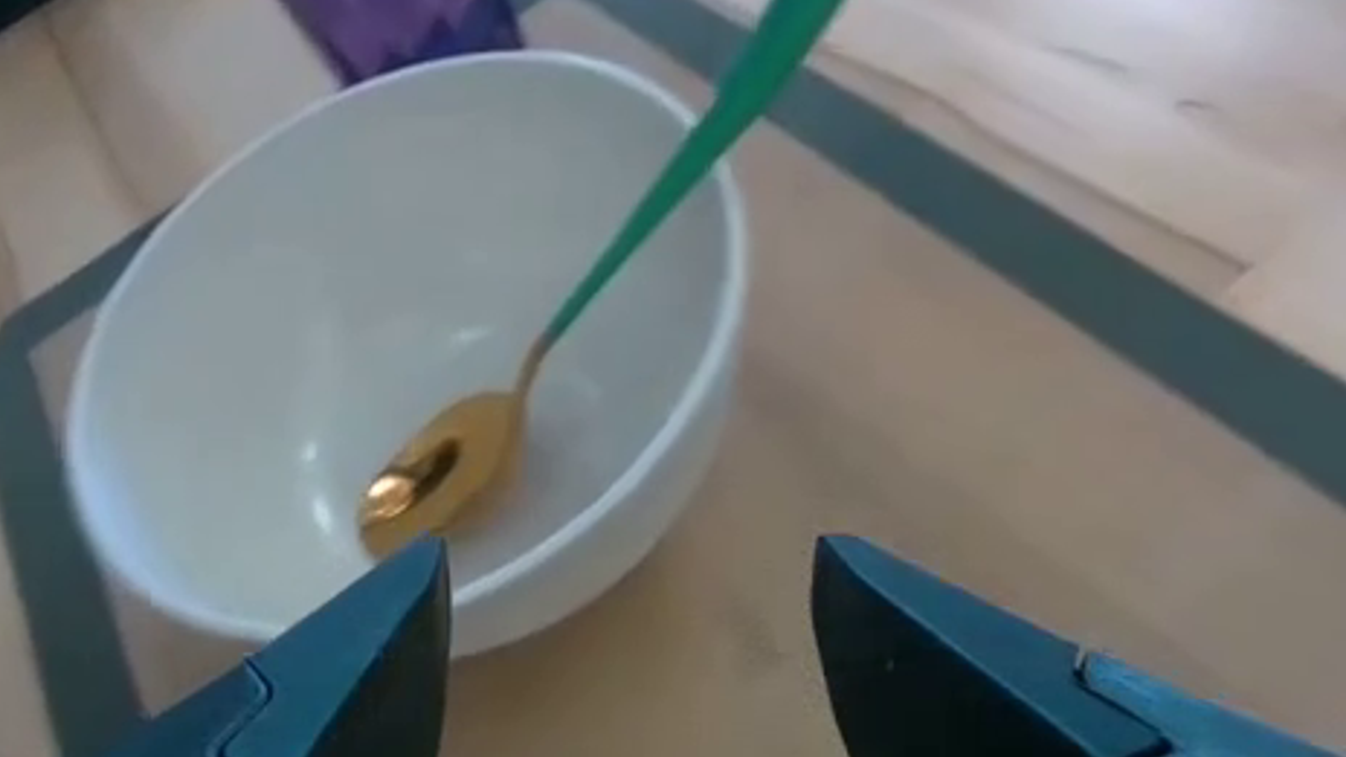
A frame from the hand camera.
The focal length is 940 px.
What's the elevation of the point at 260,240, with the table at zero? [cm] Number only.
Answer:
6.1
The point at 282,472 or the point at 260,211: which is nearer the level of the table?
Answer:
point at 282,472
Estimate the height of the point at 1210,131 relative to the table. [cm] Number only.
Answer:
0.0
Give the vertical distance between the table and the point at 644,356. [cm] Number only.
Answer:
3.6
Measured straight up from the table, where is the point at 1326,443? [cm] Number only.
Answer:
0.0
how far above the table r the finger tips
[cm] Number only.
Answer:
10.5
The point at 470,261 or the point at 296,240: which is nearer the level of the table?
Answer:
point at 470,261
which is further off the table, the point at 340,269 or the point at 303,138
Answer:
point at 303,138
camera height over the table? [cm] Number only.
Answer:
20.5
